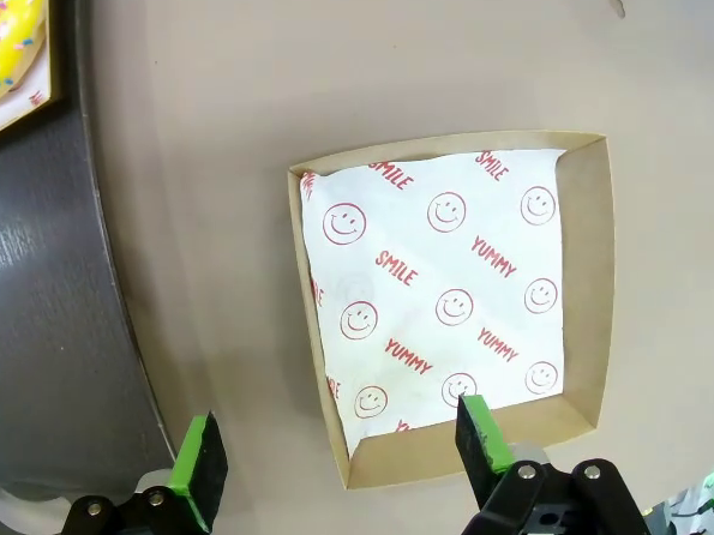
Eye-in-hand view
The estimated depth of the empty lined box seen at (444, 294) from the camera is 19.5 cm.
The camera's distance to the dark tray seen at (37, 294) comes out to 17.5 cm.
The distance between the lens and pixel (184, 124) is 16.9 cm.
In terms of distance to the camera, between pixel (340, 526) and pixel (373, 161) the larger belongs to pixel (340, 526).
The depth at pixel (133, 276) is 18.1 cm.
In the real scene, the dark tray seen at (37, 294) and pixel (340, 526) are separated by 21.0 cm, point to point.
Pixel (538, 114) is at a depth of 18.0 cm.
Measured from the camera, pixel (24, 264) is 17.1 cm away.
